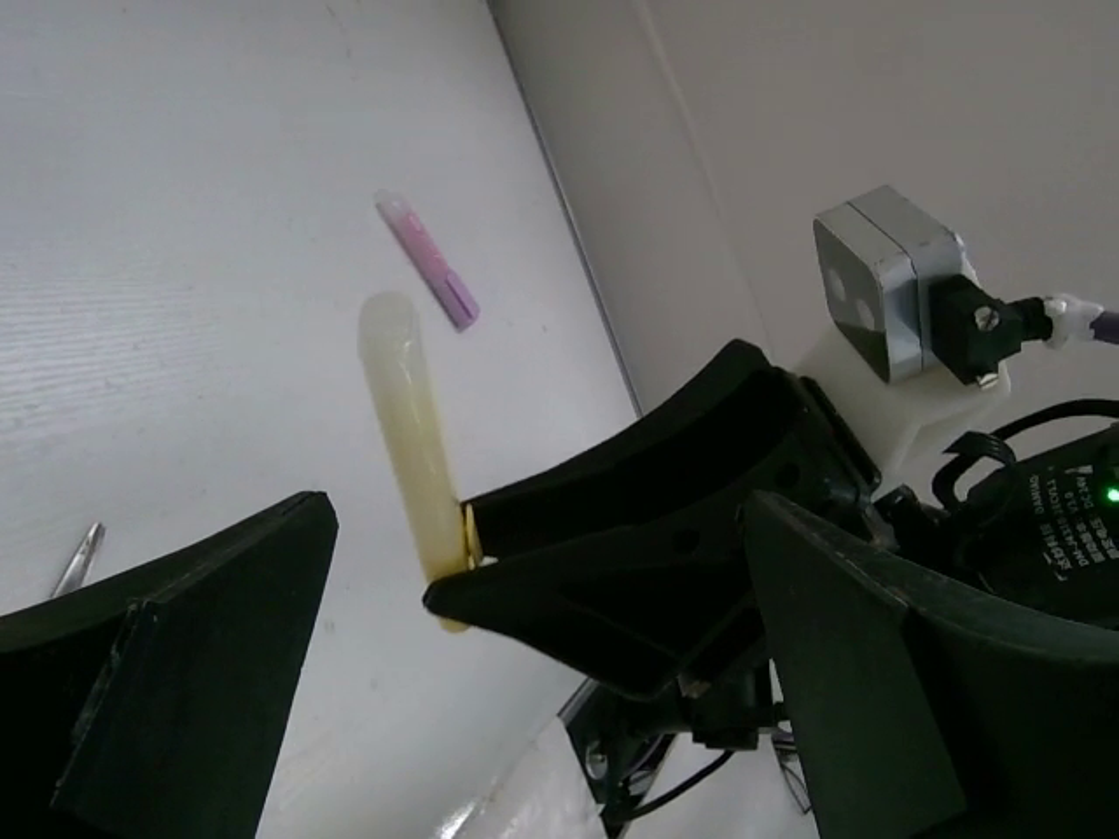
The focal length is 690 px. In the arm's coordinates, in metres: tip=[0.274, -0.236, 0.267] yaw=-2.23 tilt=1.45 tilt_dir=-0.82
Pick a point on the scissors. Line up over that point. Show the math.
Scissors: pixel (79, 567)
Spot straight below the gripper: (60, 641)
Error right in the picture ≈ -0.002 m
Error up in the picture ≈ 0.031 m
Picture right, in the arm's axes = (cos(yaw), sin(yaw)) = (cos(-2.23), sin(-2.23)) = (-0.612, -0.790)
Picture up, in the arm's axes = (-sin(yaw), cos(yaw)) = (0.790, -0.612)
Move = error right × picture right + error up × picture up = -0.002 × (-0.612, -0.790) + 0.031 × (0.790, -0.612) = (0.026, -0.017) m
New position = tip + move = (0.274, -0.236) + (0.026, -0.017) = (0.300, -0.253) m
Length of the move = √(0.026² + (-0.017)²) = 0.031 m
Lined up before the move (within 0.02 m)? 0.031 ≥ 0.02, so no
